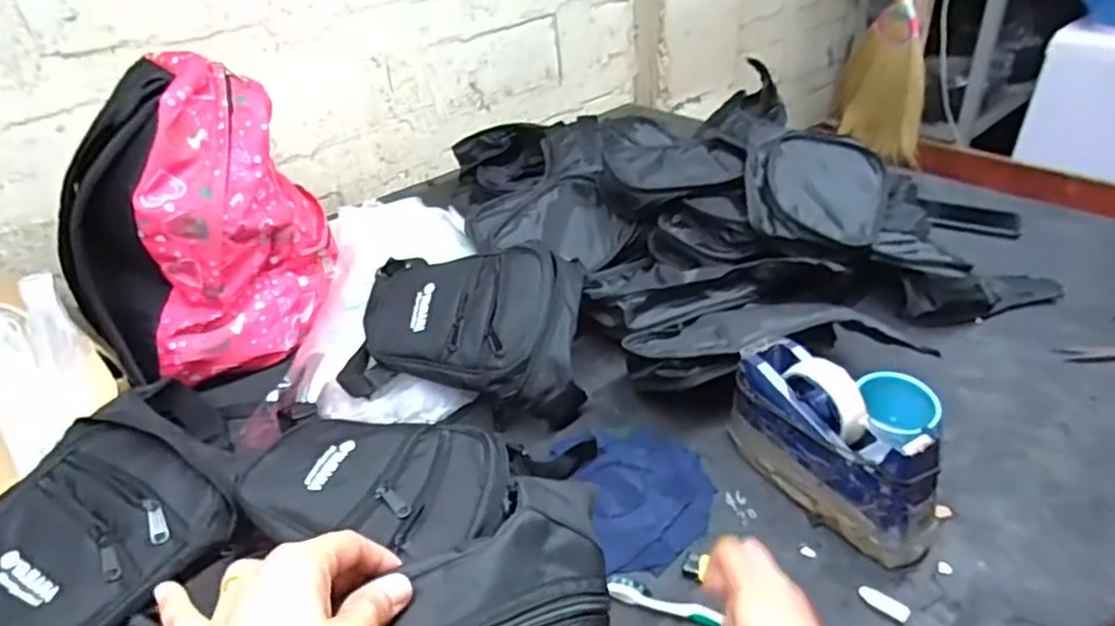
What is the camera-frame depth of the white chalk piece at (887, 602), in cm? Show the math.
Edges: (857, 588), (909, 618)
Real span across the view ≈ 4.8 cm
Apparent span = √((909 - 857)² + (618 - 588)²) = 60 px
Focal length ≈ 660 px
Distance = focal length · real span / apparent span = 660 · 4.8 / 60 = 52.8 cm
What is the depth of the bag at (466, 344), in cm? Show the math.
Edges: (347, 390), (583, 390)
Real span across the view ≈ 28.2 cm
Apparent span = 583 - 347 = 236 px
Distance = focal length · real span / apparent span = 660 · 28.2 / 236 = 78.9 cm
